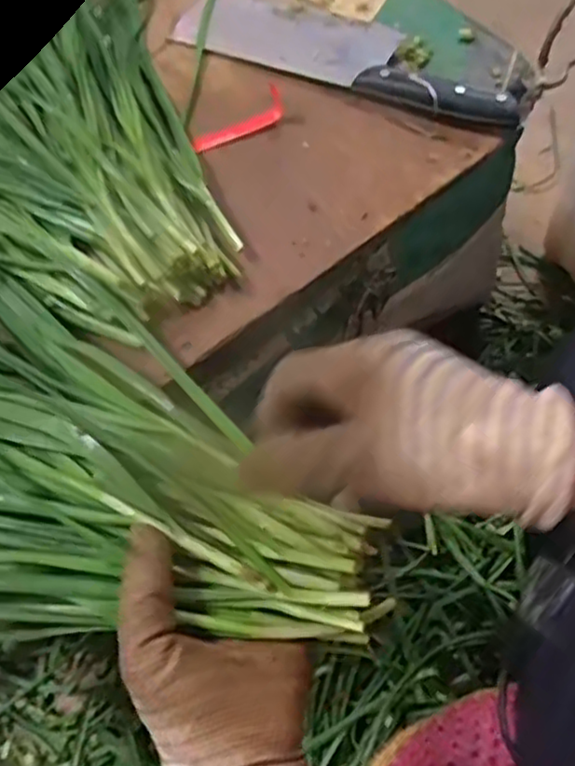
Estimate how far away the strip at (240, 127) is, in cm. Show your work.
Edge pixels: (196, 153), (280, 95)
True size ≈ 7.3 cm
Size in the image = √((280 - 196)² + (153 - 95)²) = 102 px
Focal length ≈ 710 px
Distance from the camera = focal length · true size / size in the image = 710 · 7.3 / 102 = 50.8 cm
